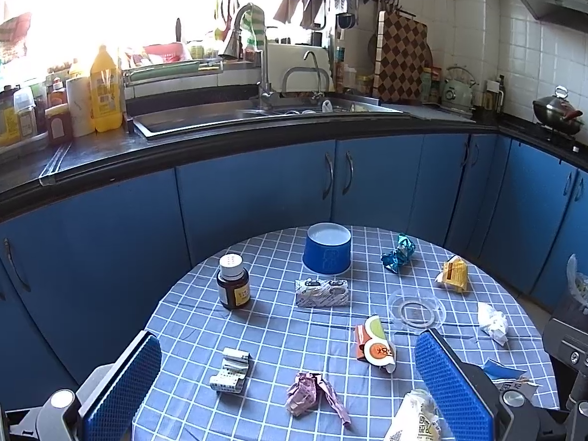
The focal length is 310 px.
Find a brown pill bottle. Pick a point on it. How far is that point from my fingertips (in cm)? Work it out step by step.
Where the fingertips would meet: pixel (286, 332), depth: about 13.1 cm
Brown pill bottle: pixel (233, 278), depth: about 39.8 cm
Forward = object depth - fingertip depth = 39.8 - 13.1 = 26.7 cm
Right of the fingertips: about -6.8 cm
Down from the fingertips: about 0.0 cm
Straight-line distance = sqrt(forward^2 + right^2 + down^2) = sqrt(26.7^2 + (-6.8)^2 + 0.0^2) = 27.6 cm
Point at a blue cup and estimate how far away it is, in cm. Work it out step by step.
Location: (328, 242)
Opposite edges: (304, 248), (350, 249)
Span in pixels = sqrt((350 - 304)^2 + (249 - 248)^2) = 46 px
Physical span: about 7.3 cm
Distance from the camera = focal length * physical span / span in pixels = 310 * 7.3 / 46 = 49.2 cm
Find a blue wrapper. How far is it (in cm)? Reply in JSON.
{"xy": [401, 255], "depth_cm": 49.4}
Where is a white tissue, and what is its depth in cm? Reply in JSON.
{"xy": [492, 321], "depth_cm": 35.9}
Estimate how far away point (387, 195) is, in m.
0.889
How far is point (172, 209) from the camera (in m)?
0.549
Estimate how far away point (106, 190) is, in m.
0.458
